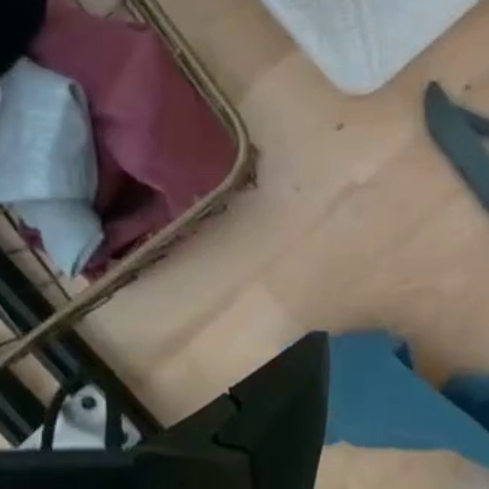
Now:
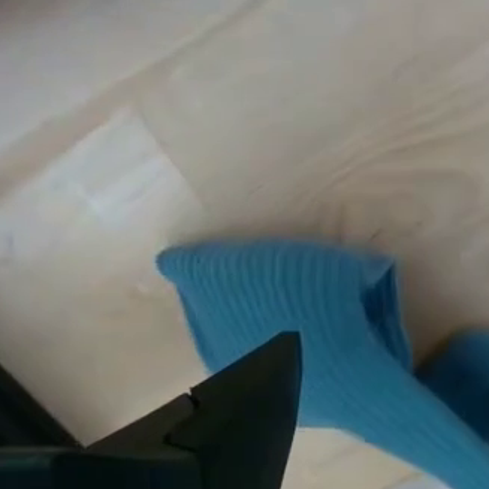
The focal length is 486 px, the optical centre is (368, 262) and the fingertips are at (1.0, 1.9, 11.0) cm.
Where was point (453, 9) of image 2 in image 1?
[413, 209]
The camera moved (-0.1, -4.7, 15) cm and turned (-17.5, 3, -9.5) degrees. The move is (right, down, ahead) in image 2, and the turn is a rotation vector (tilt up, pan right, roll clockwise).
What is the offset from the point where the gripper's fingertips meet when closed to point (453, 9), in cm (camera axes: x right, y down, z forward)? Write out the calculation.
Same point in image 1: (413, 209)
Lens distortion: too large to triangulate
Estimated depth ≈ 15.2 cm
Right of the camera = (x - centre x) × depth / focal length = (453 - 368) × 15.2 / 486 = 2.7 cm
Down from the camera = (y - centre y) × depth / focal length = (9 - 262) × 15.2 / 486 = -7.9 cm
Offset = (right, down, depth) - fingertips = (2.7, -7.9, 15.2) - (1.0, 1.9, 11.0) = (1.7, -9.8, 4.2) cm
Between the fingers? no
